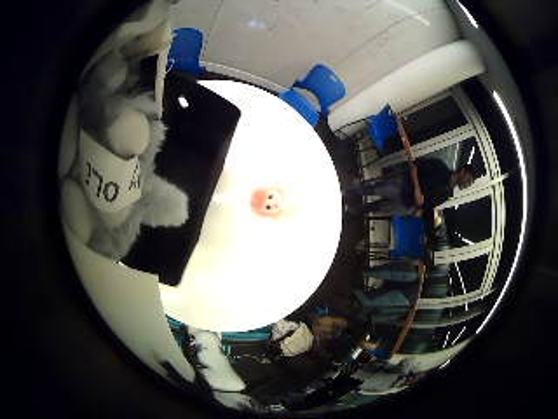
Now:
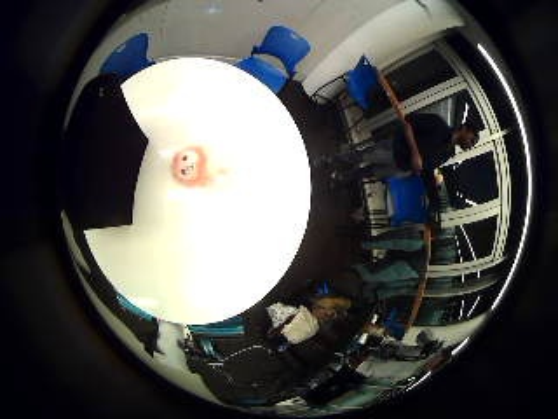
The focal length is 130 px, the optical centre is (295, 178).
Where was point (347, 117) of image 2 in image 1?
[362, 156]
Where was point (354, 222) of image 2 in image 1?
[356, 253]
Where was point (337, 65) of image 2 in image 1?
[363, 106]
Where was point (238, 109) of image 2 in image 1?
[299, 153]
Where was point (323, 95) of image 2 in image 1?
[345, 132]
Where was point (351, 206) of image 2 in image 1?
[356, 238]
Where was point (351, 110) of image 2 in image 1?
[367, 151]
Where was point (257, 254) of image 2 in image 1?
[303, 271]
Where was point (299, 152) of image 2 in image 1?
[336, 195]
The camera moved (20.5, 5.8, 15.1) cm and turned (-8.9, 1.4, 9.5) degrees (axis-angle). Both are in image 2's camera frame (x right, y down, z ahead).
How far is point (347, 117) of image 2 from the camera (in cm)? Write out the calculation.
Match in image 1: (362, 156)
Lens distortion: too large to triangulate
Estimated depth ≈ 257.7 cm
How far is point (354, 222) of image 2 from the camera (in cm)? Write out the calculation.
Match in image 1: (356, 253)
Lens distortion: too large to triangulate
Estimated depth ≈ 187.0 cm
